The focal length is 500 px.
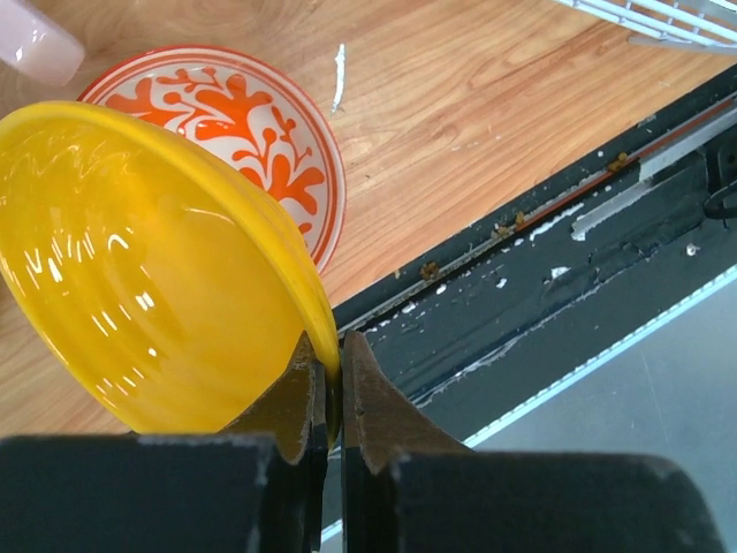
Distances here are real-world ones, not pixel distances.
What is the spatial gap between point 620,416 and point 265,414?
39.9 cm

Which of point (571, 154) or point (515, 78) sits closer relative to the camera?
point (515, 78)

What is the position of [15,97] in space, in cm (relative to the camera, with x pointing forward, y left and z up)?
(21.0, 15.6, 7.9)

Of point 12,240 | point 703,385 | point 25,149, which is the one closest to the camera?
point 25,149

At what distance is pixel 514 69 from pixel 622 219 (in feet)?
0.437

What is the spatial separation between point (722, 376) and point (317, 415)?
46.6 centimetres

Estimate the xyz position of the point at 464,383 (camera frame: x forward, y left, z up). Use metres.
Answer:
(0.340, -0.064, -0.072)

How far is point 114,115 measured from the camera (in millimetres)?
114

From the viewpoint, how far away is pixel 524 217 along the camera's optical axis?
326 mm

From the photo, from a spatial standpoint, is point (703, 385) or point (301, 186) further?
point (703, 385)

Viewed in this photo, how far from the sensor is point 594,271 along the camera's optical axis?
349 millimetres

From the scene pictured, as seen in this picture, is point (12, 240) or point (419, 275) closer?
point (12, 240)

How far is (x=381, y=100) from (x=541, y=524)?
256mm

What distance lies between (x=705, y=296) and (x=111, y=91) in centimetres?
42.0

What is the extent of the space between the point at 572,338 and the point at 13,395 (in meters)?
0.349

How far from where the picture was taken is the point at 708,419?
0.445 m

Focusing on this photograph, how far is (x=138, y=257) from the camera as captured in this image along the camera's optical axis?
170mm

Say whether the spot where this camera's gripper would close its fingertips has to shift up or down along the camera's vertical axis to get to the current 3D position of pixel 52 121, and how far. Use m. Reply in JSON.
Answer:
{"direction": "up", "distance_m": 0.059}

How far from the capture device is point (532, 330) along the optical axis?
0.345m

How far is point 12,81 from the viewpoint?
0.207 m

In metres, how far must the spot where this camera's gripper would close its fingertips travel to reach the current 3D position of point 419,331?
0.176

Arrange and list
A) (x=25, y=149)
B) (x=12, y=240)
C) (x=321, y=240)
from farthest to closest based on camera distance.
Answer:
(x=321, y=240) > (x=12, y=240) > (x=25, y=149)

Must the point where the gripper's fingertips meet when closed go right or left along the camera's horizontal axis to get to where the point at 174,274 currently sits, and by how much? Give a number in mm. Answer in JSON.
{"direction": "left", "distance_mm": 59}

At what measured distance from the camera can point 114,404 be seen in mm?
179

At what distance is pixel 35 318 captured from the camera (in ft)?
0.542

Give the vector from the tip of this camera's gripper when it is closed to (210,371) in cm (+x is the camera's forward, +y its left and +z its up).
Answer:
(3.2, 4.9, -1.6)

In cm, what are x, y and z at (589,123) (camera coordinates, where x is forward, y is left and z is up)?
(31.1, -13.4, 9.3)
